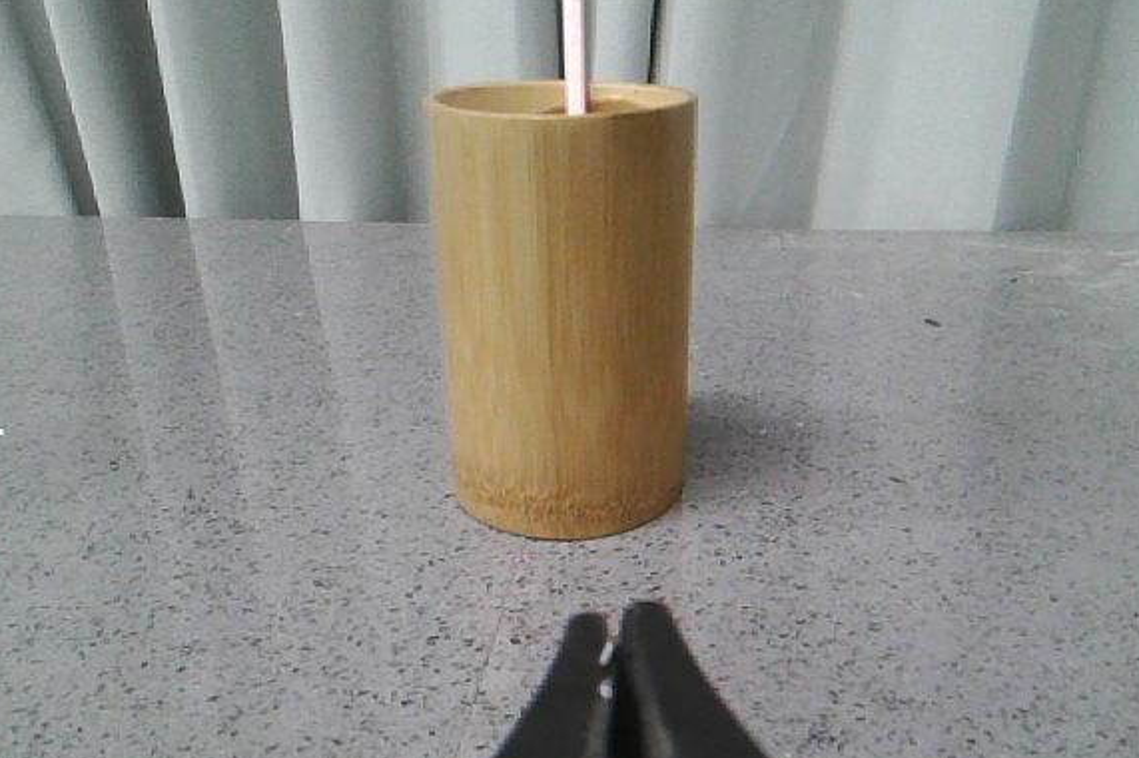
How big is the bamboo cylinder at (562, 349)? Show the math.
Actual span ≈ 14.7 cm
Edges: (562, 88), (562, 537)
Span in the image = 537 - 88 = 449 px
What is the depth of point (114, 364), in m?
0.45
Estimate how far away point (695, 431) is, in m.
0.38
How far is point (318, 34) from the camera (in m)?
0.65
